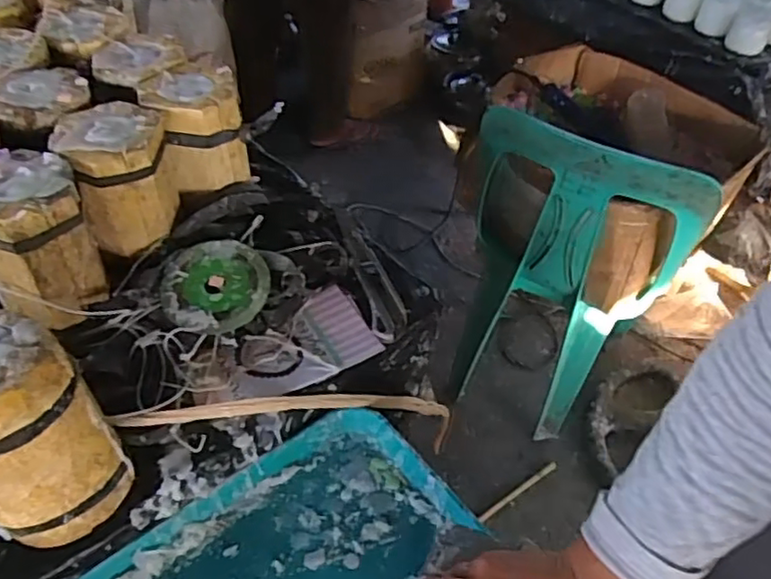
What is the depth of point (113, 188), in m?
0.548
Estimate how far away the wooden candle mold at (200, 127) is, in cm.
63.7
